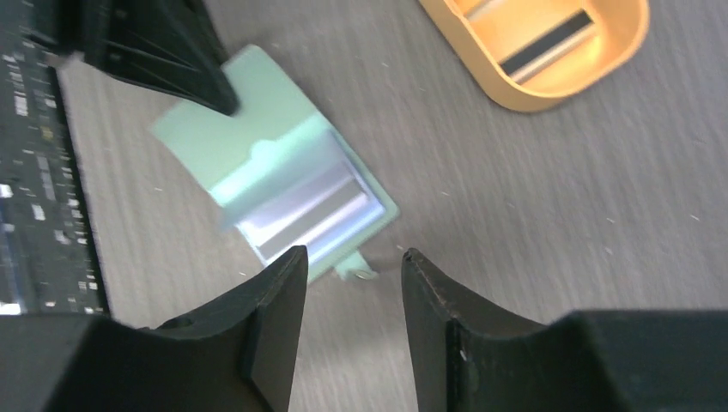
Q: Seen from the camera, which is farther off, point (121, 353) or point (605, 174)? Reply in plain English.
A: point (605, 174)
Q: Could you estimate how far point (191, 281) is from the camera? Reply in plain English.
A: I'd say 28.1 cm.
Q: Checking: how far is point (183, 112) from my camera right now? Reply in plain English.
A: 26.5 cm.
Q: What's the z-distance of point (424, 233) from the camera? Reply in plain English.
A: 27.2 cm or so.
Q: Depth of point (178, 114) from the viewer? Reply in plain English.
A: 26.5 cm, roughly.
